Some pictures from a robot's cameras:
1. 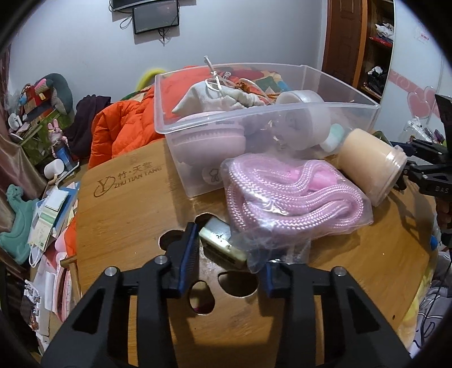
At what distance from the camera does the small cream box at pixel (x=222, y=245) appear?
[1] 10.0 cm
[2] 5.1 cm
[1] 10.0 cm
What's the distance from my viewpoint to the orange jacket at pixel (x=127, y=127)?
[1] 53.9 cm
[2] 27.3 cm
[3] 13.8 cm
[2] 27.3 cm
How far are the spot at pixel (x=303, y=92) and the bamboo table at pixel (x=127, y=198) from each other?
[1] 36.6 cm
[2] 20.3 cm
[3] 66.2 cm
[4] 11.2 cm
[2] 20.3 cm
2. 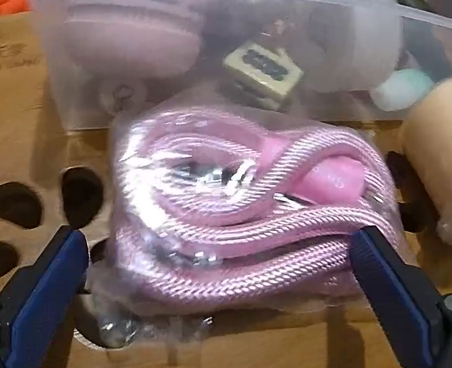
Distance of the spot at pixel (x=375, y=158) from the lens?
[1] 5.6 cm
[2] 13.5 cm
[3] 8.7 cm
[2] 13.5 cm
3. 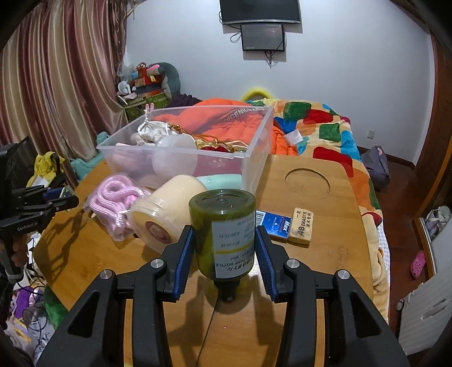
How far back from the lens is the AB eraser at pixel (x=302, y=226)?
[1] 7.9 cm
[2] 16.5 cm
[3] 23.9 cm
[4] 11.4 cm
[2] 16.5 cm
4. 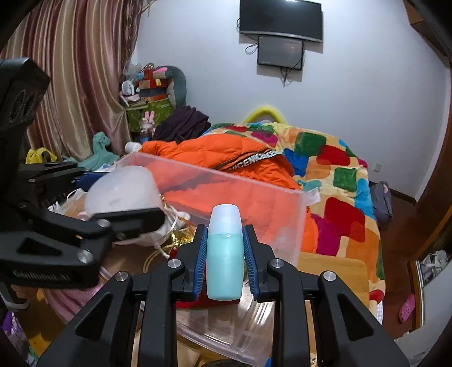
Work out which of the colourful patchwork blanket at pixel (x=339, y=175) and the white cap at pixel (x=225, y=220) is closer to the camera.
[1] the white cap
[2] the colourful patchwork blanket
[1] the white cap
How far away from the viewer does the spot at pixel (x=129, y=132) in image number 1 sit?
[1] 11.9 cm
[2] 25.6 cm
[2] 25.6 cm
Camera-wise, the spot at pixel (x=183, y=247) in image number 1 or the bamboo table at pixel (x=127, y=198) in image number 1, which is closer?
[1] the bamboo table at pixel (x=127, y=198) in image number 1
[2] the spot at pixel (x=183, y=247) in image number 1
[2] the spot at pixel (x=183, y=247) in image number 1
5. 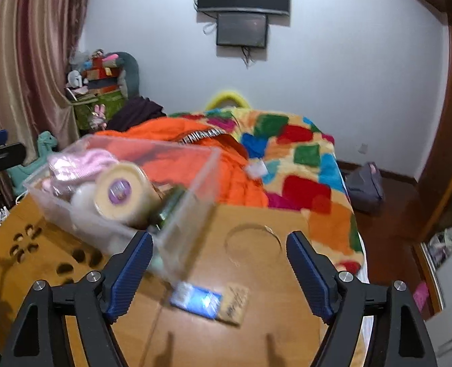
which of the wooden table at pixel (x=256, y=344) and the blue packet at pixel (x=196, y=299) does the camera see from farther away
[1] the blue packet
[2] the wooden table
[1] the blue packet
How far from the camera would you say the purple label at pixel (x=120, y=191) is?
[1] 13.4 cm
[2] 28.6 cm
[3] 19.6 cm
[3] 19.6 cm
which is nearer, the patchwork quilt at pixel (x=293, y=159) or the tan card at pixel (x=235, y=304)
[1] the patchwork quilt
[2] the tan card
[2] the tan card
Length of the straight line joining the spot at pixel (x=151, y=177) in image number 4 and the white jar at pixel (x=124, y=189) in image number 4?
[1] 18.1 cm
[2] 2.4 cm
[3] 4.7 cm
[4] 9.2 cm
[2] 2.4 cm
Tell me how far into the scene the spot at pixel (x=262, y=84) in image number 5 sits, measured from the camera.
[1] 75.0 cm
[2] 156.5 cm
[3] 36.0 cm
[2] 156.5 cm
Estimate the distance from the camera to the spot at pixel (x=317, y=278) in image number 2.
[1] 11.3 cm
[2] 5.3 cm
[1] 11.3 cm
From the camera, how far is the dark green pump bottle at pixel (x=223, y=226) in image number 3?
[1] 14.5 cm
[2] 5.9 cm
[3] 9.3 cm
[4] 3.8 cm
[3] 9.3 cm
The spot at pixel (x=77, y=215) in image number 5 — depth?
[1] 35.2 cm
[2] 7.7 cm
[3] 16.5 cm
[3] 16.5 cm
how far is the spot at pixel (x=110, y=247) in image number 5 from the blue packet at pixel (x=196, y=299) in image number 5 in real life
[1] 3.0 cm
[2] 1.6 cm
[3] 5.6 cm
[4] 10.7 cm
[4] 10.7 cm
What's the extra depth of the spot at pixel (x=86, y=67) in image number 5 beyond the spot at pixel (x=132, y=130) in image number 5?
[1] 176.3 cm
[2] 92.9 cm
[2] 92.9 cm
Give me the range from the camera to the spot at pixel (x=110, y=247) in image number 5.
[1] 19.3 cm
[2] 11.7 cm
[1] 19.3 cm
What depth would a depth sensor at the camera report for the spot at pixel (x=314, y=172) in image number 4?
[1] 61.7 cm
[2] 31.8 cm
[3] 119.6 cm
[1] 61.7 cm
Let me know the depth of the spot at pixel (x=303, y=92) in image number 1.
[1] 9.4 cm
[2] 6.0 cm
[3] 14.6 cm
[3] 14.6 cm
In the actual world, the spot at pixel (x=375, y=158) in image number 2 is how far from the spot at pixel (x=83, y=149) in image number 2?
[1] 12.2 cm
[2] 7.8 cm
[1] 12.2 cm
